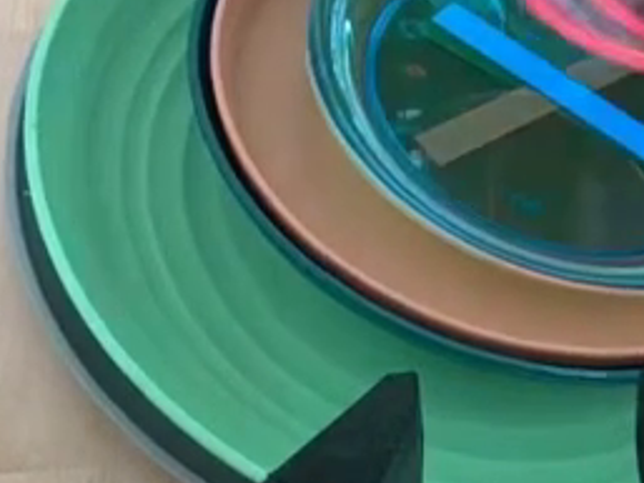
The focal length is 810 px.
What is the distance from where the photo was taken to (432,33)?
0.789ft

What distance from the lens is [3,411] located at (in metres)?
0.209

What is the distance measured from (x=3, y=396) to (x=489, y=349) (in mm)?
120

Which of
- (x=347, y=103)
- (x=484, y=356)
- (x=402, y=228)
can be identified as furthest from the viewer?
(x=347, y=103)

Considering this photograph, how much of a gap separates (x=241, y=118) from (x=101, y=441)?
0.087 metres

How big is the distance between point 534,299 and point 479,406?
29 millimetres

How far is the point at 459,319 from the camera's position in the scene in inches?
7.21

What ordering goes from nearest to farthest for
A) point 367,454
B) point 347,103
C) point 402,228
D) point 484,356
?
point 367,454 < point 484,356 < point 402,228 < point 347,103

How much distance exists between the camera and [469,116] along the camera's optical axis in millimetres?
225

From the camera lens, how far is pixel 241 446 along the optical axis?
0.555 ft

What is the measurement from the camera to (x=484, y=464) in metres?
0.176

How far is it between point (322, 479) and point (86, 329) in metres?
0.117

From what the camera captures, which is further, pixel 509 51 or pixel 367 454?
pixel 509 51

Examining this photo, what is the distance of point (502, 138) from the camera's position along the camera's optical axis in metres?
0.221

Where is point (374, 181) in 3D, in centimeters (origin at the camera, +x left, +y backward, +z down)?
(-1.3, -20.0, -1.5)

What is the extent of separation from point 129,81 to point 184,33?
0.026 m

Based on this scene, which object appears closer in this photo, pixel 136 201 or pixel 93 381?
pixel 93 381

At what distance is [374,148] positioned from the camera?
0.211 metres

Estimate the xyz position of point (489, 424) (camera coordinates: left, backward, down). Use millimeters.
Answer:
(-40, -187, 43)

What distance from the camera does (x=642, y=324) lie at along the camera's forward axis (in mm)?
183

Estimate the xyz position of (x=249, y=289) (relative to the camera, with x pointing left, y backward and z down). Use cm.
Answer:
(1.8, -21.1, 1.2)

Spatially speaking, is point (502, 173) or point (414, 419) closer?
point (414, 419)

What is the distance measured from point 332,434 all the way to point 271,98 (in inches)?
5.84
